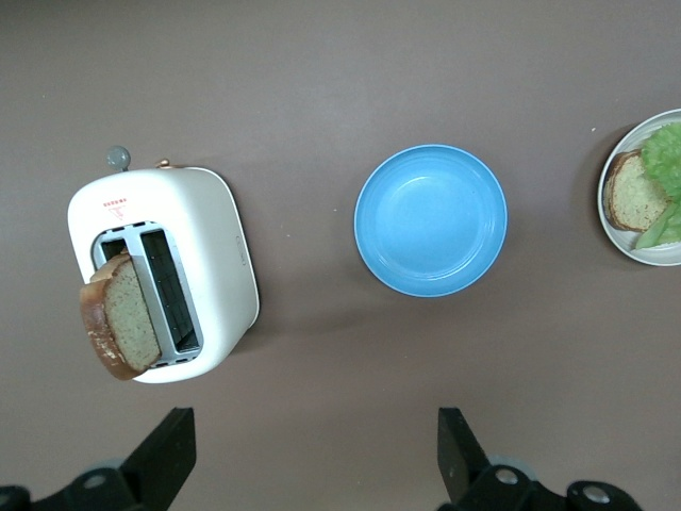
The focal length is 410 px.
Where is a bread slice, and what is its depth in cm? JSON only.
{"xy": [114, 311], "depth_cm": 36.5}
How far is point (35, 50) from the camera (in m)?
0.526
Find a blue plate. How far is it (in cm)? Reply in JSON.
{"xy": [431, 217], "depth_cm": 55.3}
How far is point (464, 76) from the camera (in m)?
0.524
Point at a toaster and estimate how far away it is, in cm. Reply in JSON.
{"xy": [173, 215], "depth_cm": 40.3}
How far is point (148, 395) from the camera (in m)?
0.618
